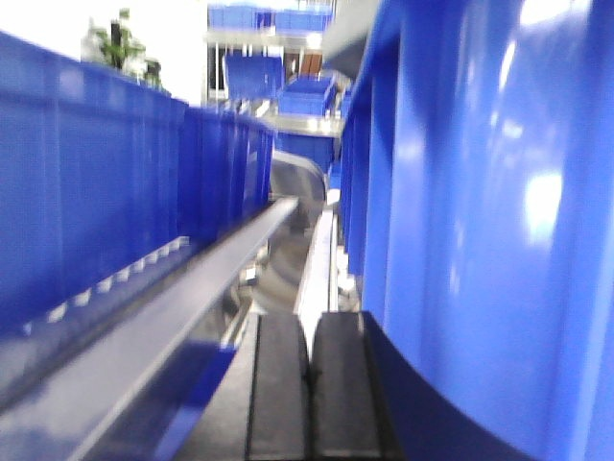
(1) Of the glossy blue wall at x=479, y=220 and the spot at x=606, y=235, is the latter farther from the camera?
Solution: no
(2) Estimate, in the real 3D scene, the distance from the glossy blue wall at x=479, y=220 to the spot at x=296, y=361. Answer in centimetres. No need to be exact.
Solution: 9
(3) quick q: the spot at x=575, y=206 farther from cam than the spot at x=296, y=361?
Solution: yes
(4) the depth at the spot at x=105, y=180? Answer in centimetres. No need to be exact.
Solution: 36
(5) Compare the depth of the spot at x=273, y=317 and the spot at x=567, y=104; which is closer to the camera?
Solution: spot at x=273, y=317
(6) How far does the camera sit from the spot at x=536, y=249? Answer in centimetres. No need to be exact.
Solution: 14
